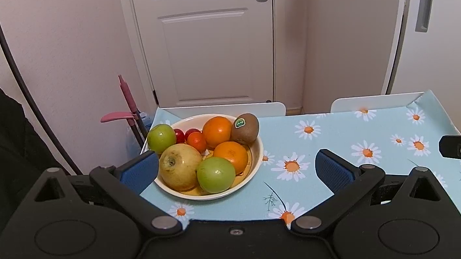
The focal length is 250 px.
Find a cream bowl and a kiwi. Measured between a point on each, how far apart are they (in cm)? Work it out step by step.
Cream bowl: pixel (256, 161), depth ~ 39.0 cm
Kiwi: pixel (245, 129), depth ~ 40.8 cm
Gap in the image plane ~ 5.5 cm
Depth gap = 40.8 - 39.0 = 1.8 cm
Distance = sqrt(gap in the image plane**2 + depth gap**2) = sqrt(5.5**2 + 1.8**2) = 5.8 cm
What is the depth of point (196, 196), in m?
0.334
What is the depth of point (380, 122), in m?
0.478
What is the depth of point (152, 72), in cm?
145.0
